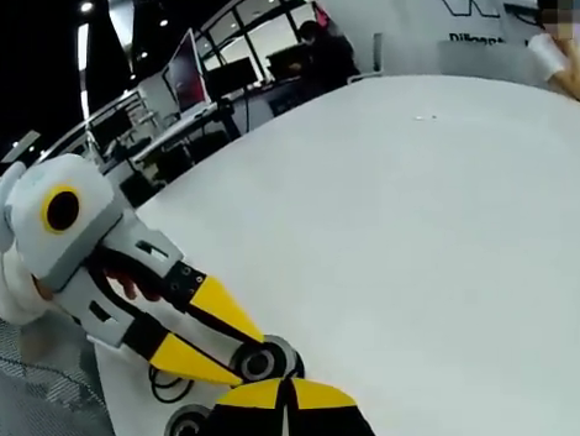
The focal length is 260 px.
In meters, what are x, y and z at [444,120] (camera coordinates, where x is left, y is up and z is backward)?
(-0.257, 0.171, -0.361)

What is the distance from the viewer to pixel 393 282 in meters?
0.162

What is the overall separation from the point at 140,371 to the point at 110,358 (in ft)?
0.183

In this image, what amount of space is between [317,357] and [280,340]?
2.6 cm

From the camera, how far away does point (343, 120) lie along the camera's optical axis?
1.626 feet

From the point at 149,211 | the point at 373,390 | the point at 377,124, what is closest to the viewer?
the point at 373,390

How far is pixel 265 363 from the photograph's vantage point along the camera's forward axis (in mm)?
124

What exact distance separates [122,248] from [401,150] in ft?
1.057

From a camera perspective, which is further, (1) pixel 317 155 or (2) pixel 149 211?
(2) pixel 149 211

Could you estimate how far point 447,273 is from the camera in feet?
0.492

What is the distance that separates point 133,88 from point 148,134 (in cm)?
117.3

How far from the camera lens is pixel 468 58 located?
1328 mm

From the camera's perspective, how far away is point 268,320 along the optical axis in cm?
17.1

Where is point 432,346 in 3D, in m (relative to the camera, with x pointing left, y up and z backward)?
(-0.080, -0.069, -0.116)

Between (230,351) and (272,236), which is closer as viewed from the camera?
(230,351)

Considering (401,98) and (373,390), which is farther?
(401,98)

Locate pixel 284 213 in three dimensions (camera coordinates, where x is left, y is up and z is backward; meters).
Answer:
(0.006, 0.005, -0.278)

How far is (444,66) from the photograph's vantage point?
1490 millimetres

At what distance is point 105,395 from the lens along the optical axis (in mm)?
147

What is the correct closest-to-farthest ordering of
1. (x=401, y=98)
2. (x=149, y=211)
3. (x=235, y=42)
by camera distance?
1. (x=149, y=211)
2. (x=401, y=98)
3. (x=235, y=42)

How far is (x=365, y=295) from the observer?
0.161 m

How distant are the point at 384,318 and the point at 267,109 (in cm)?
191.1

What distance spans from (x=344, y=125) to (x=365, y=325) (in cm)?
40.4
